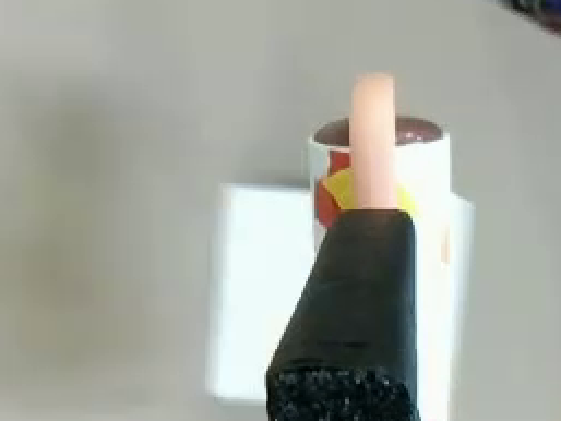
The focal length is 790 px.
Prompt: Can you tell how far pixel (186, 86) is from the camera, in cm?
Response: about 36.2 centimetres

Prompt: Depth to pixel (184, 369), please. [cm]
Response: about 36.3 centimetres

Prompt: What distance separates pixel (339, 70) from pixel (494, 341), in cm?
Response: about 24.5 centimetres

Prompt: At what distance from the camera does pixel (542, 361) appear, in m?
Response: about 0.611 metres

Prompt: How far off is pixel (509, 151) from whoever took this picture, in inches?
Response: about 22.3 inches

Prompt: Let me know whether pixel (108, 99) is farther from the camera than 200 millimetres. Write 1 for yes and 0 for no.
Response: 1

